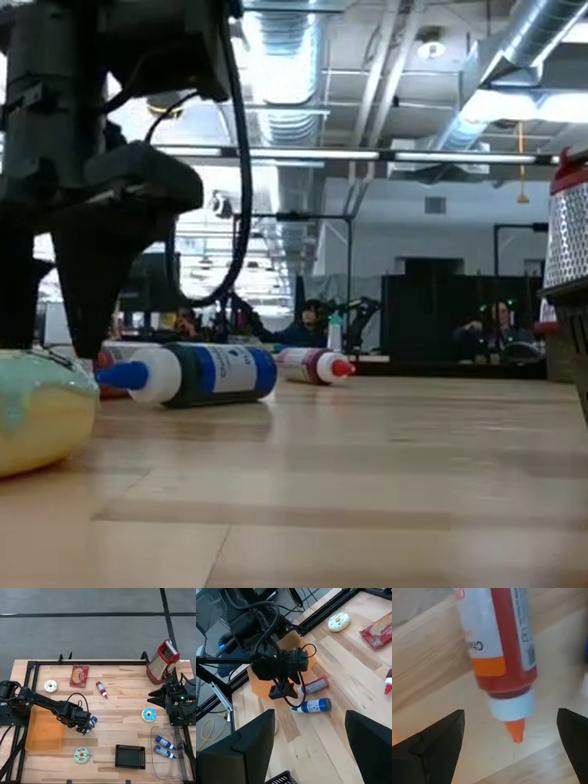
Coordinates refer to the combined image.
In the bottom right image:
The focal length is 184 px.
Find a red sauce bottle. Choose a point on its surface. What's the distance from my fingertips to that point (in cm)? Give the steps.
Where the fingertips would meet: at (513, 716), depth: about 11.0 cm
Red sauce bottle: at (502, 653), depth: about 8.1 cm
Forward = object depth - fingertip depth = 8.1 - 11.0 = -2.9 cm
Right of the fingertips: about -0.8 cm
Down from the fingertips: about -3.2 cm
Distance = sqrt(forward^2 + right^2 + down^2) = sqrt((-2.9)^2 + (-0.8)^2 + (-3.2)^2) = 4.4 cm
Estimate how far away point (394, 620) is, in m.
0.100
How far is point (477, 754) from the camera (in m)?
0.143
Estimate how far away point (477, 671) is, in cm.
9.1
